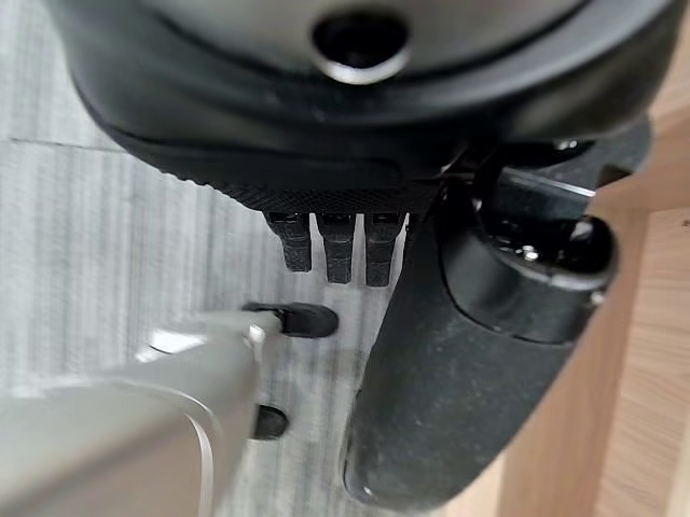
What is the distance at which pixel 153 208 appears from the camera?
0.599 m

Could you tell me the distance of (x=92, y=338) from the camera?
60.6 centimetres

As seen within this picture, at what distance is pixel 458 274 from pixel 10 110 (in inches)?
33.48

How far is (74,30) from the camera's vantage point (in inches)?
1.67

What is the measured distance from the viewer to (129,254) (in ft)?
1.972

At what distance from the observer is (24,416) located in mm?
141

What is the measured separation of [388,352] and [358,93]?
0.055m

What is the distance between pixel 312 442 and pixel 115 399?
0.561m

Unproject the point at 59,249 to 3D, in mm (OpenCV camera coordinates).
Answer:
(-539, -41, 587)

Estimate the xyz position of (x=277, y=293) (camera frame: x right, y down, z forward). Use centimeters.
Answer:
(-16.0, 4.2, 63.2)

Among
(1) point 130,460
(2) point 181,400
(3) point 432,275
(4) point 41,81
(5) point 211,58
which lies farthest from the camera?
(4) point 41,81

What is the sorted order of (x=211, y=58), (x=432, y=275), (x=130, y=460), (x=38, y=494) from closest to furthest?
1. (x=211, y=58)
2. (x=432, y=275)
3. (x=38, y=494)
4. (x=130, y=460)

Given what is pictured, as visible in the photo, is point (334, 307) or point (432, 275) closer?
point (432, 275)

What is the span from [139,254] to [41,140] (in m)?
0.254

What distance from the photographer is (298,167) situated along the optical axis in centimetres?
6.0

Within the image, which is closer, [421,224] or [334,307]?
[421,224]

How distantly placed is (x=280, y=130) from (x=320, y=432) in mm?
708

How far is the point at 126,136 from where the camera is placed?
0.057 meters

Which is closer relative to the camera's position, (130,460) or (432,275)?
(432,275)

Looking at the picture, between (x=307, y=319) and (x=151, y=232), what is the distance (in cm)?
32.7

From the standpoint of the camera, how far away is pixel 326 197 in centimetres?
7.7

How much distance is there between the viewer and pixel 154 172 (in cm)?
59.4

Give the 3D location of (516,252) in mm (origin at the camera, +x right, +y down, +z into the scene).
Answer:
(29, -4, 60)
